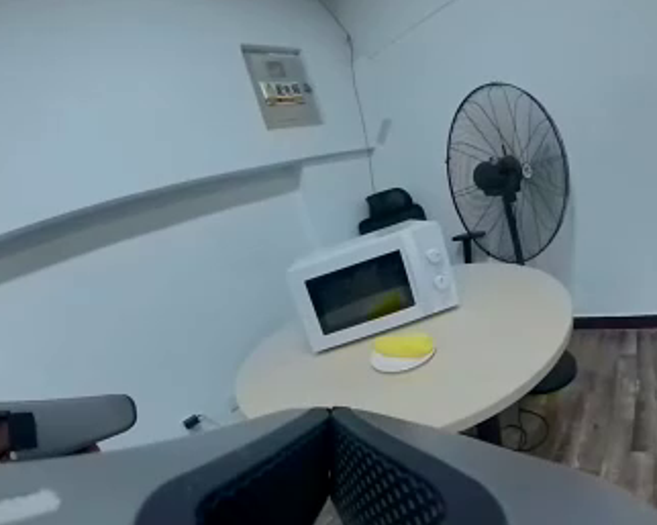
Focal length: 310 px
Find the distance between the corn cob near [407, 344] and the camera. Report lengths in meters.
Approx. 0.679 meters

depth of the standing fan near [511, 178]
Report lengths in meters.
Approx. 1.220 meters

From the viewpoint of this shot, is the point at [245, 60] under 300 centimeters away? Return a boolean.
True

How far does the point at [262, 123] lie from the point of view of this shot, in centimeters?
Approx. 161.2 centimeters

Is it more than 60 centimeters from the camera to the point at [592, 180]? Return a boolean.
True

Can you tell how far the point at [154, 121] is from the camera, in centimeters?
Approx. 126.8 centimeters

